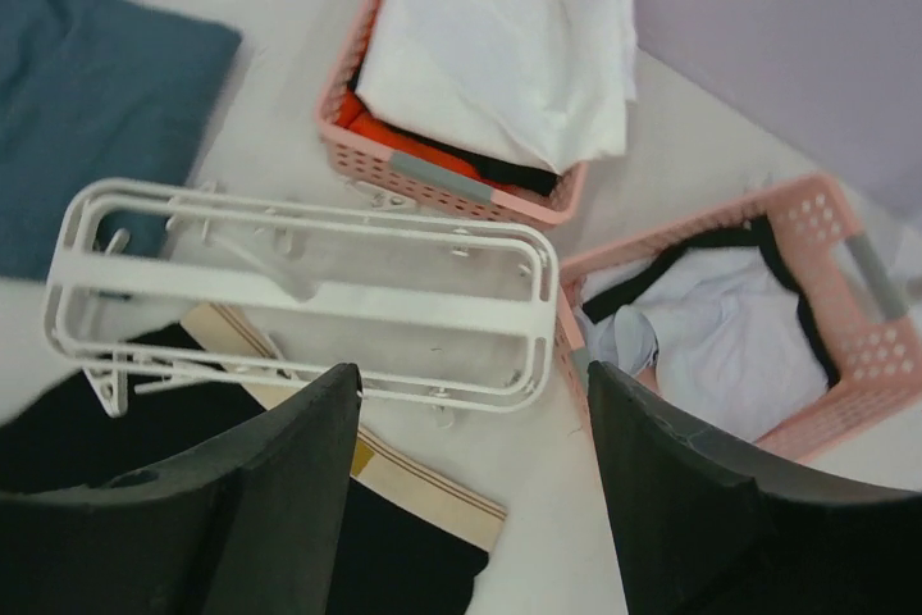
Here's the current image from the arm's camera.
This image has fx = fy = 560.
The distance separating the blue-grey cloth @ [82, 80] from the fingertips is 45 cm.
